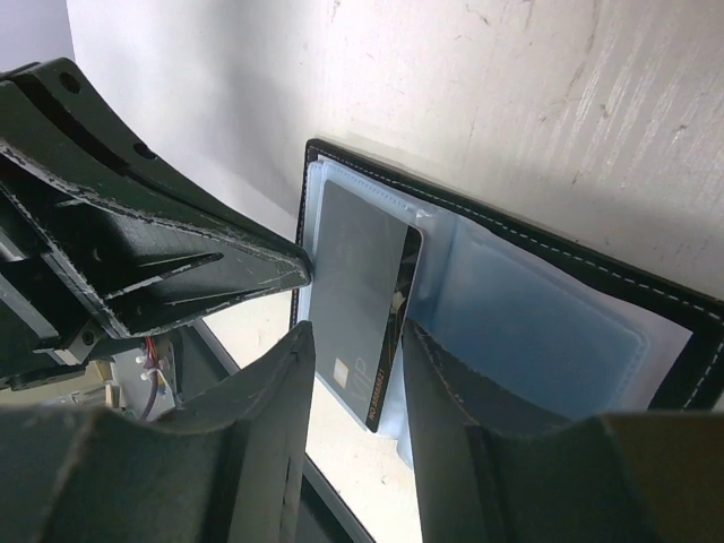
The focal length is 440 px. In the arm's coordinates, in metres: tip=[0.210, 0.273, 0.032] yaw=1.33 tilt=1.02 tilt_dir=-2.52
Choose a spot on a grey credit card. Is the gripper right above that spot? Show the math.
Grey credit card: pixel (368, 249)
Going straight down, the gripper lands at: (388, 319)
Offset right in the picture: about -0.012 m
Offset up in the picture: about 0.023 m
Picture right, in the arm's axes = (cos(yaw), sin(yaw)) = (cos(1.33), sin(1.33)) = (0.238, 0.971)
Picture up, in the arm's axes = (-sin(yaw), cos(yaw)) = (-0.971, 0.238)
Move = offset right * picture right + offset up * picture up = -0.012 * (0.238, 0.971) + 0.023 * (-0.971, 0.238) = (-0.025, -0.006) m
Target = tip + move = (0.210, 0.273) + (-0.025, -0.006) = (0.185, 0.267) m
Length of the move = sqrt((-0.025)^2 + (-0.006)^2) = 0.026 m
Lined up (within 0.02 m)? 0.026 >= 0.02, so no
